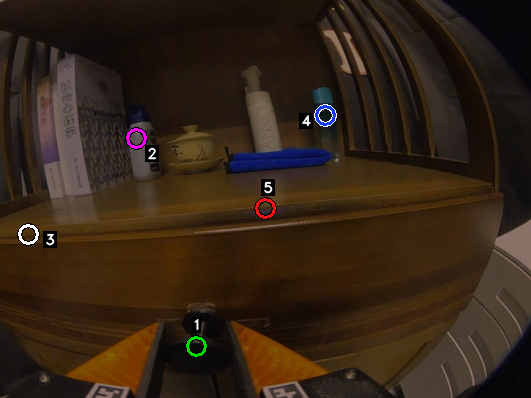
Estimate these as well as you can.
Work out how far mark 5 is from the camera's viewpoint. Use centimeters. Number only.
13.9
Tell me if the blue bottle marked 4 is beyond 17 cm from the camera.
yep
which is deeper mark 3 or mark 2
mark 2
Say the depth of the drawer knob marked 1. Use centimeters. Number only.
10.1
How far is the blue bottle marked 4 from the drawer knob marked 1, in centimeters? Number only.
41.1
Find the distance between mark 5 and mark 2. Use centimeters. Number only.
28.8
